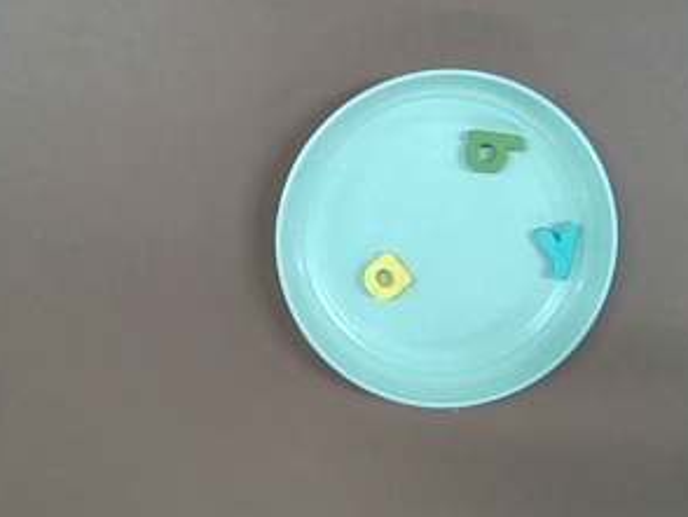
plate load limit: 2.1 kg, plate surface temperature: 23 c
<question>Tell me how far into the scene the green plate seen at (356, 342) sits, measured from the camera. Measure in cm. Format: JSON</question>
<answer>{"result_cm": 55.4}</answer>
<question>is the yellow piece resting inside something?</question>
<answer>yes, it's sitting on the plate.</answer>
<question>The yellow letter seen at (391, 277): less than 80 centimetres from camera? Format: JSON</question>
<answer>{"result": true}</answer>
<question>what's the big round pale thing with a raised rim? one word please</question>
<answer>plate</answer>
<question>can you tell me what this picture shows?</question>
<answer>a round mint-green plate on a plain brownish surface, with three small colorful letters lying on it.</answer>
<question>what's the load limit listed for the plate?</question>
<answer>2.1 kg</answer>
